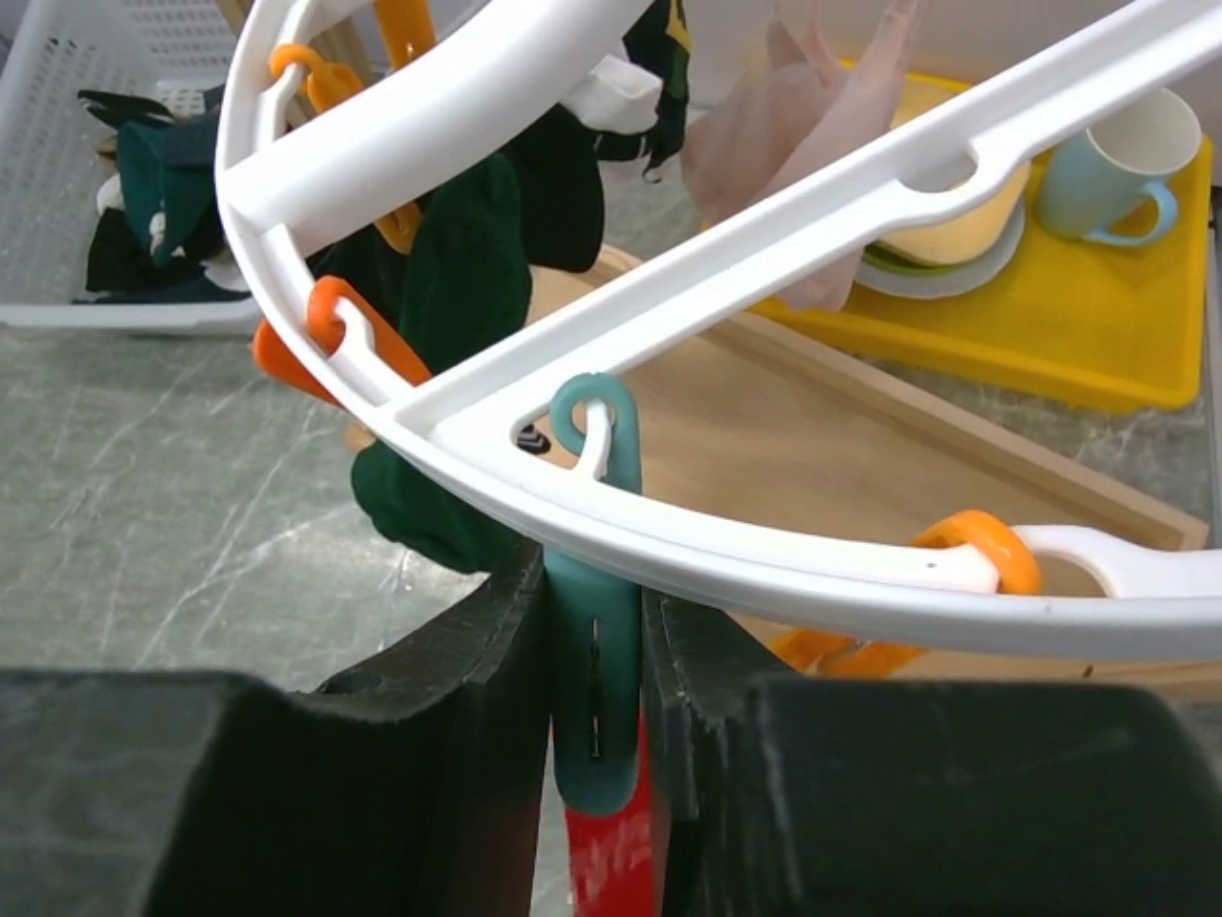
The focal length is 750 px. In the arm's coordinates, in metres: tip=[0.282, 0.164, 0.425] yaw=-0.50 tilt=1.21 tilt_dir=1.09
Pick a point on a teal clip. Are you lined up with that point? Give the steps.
Teal clip: pixel (592, 602)
Going straight down, the gripper lands at: (598, 546)
Gap right in the picture ≈ 0.003 m
Gap up in the picture ≈ -0.016 m
Picture right, in the arm's axes = (cos(yaw), sin(yaw)) = (cos(-0.50), sin(-0.50)) = (0.878, -0.479)
Picture up, in the arm's axes = (-sin(yaw), cos(yaw)) = (0.479, 0.878)
Move = gap right × picture right + gap up × picture up = 0.003 × (0.878, -0.479) + (-0.016) × (0.479, 0.878) = (-0.005, -0.015) m
Target = tip + move = (0.282, 0.164) + (-0.005, -0.015) = (0.277, 0.149) m
Distance to move = √((-0.005)² + (-0.015)²) = 0.016 m
Lined up (within 0.02 m)? 0.016 < 0.02, so yes
